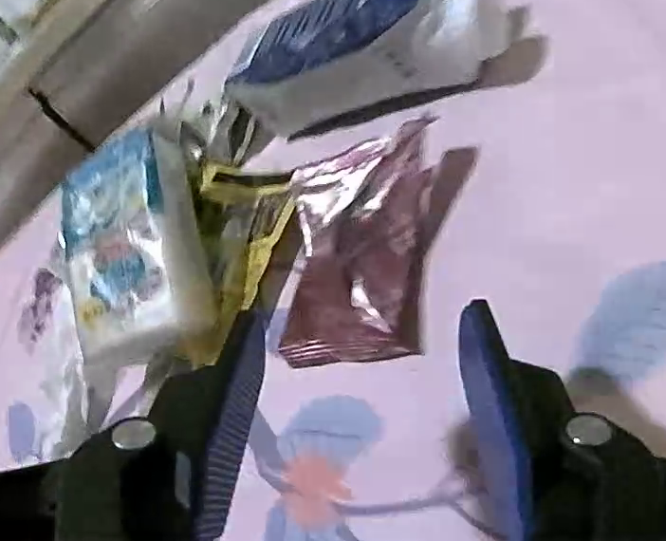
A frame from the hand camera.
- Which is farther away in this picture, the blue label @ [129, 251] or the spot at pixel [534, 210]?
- the blue label @ [129, 251]
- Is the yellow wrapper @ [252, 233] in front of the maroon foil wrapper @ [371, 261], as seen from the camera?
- no
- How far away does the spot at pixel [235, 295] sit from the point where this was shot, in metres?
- 0.250 metres
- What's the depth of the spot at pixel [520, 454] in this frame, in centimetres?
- 7.5 centimetres
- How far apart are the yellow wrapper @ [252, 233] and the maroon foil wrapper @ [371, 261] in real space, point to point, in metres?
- 0.078 metres
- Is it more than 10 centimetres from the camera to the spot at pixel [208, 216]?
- yes
